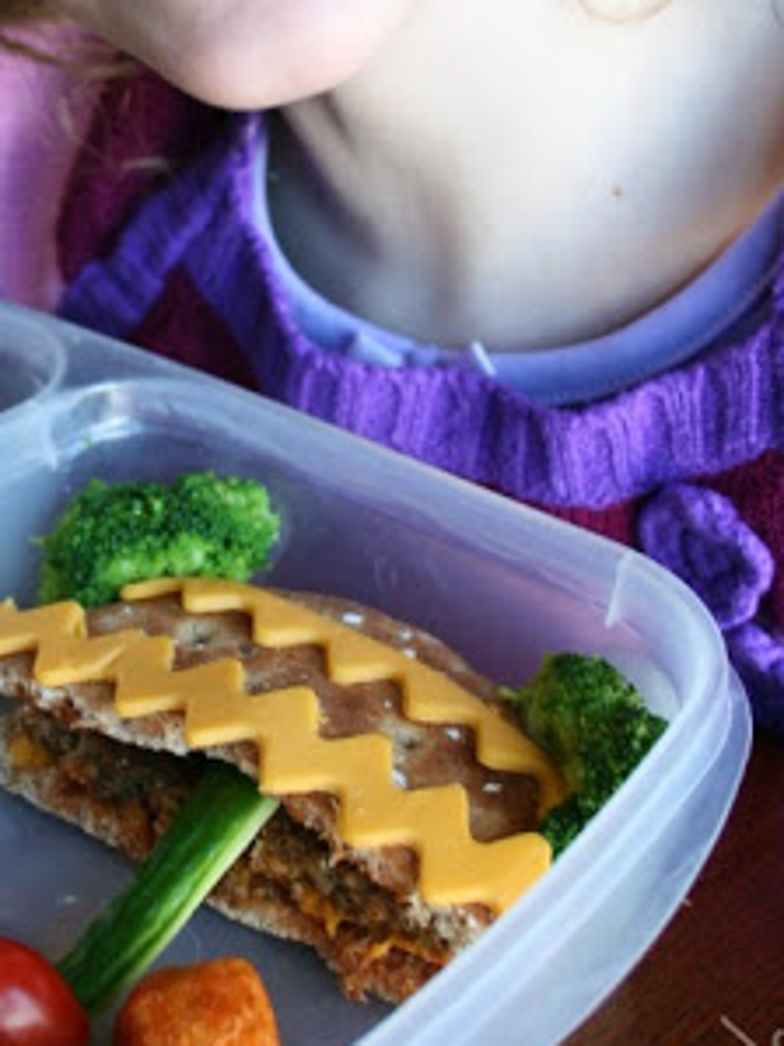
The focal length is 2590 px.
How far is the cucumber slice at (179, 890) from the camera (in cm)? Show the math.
Edges: (249, 779), (79, 1005)
Physical span ≈ 3.8 cm
Apparent span = √((249 − 79)² + (1005 − 779)²) = 283 px
Depth = focal length × physical span / apparent span = 2590 × 3.8 / 283 = 34.8 cm
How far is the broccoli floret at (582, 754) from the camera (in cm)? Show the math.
Edges: (660, 716), (549, 842)
Physical span ≈ 2.3 cm
Apparent span = √((660 − 549)² + (842 − 716)²) = 168 px
Depth = focal length × physical span / apparent span = 2590 × 2.3 / 168 = 35.5 cm
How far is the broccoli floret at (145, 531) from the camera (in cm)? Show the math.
Edges: (41, 550), (281, 525)
Physical span ≈ 3.7 cm
Apparent span = √((281 − 41)² + (550 − 525)²) = 241 px
Depth = focal length × physical span / apparent span = 2590 × 3.7 / 241 = 39.8 cm
